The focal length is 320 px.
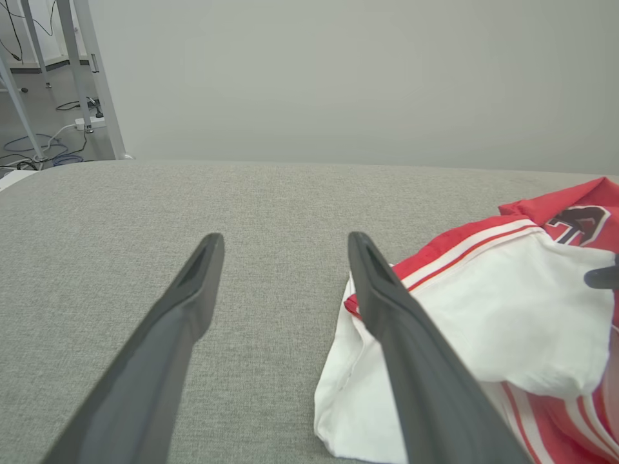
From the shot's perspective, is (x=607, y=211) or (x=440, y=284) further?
(x=607, y=211)

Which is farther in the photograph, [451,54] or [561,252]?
[451,54]

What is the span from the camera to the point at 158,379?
0.060 metres

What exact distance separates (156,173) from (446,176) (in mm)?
384

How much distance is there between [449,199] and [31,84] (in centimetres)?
273.0

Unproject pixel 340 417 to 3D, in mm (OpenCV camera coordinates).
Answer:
(17, 105, 181)

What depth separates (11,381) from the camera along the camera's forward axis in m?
0.168

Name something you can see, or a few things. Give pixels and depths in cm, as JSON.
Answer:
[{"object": "garment", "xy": [507, 309], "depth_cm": 21.1}]

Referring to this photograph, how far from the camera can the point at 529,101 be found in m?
0.621

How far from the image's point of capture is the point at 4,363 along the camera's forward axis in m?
0.175

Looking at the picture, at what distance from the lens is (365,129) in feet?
2.134

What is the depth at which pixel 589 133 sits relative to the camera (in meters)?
0.663

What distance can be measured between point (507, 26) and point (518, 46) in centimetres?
4.4

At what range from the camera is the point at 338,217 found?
1.066ft

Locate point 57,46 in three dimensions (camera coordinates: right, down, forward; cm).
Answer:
(-185.7, -138.0, 202.6)

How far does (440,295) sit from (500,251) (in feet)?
0.204

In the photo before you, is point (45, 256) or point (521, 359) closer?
point (521, 359)

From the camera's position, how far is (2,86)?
68.46 inches
